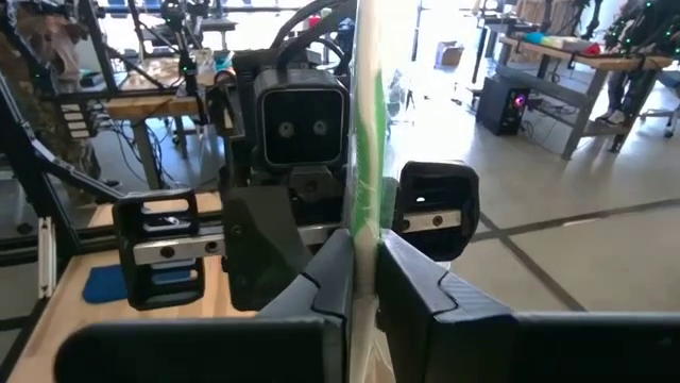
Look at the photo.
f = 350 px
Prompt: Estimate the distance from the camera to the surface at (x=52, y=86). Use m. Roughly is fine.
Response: 1.5 metres.

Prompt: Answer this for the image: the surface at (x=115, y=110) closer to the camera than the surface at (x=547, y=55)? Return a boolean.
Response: True

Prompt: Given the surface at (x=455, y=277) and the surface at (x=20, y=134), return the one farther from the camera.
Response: The surface at (x=20, y=134).

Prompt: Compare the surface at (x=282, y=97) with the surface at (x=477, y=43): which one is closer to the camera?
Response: The surface at (x=282, y=97).

